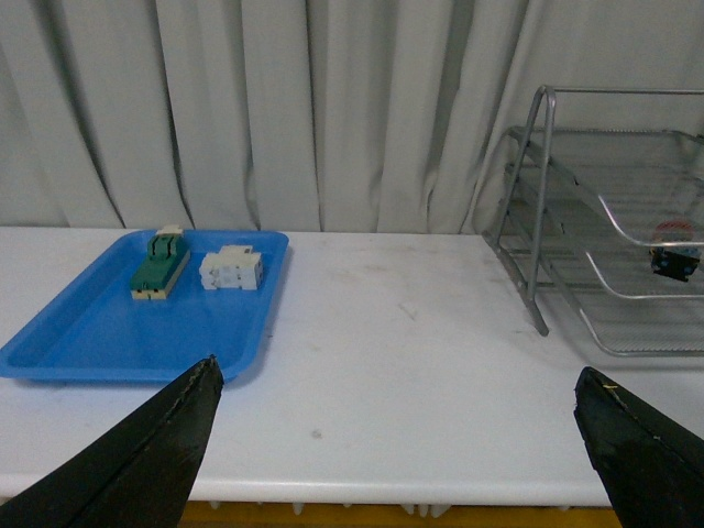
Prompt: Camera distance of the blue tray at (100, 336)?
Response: approximately 51 centimetres

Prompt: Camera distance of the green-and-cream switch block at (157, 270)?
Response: approximately 58 centimetres

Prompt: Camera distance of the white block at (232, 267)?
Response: approximately 58 centimetres

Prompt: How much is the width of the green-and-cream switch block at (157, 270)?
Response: approximately 5 centimetres

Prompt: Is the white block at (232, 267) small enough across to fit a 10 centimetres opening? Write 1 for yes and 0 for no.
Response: 1

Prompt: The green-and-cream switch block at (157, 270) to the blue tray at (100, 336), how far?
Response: approximately 11 centimetres

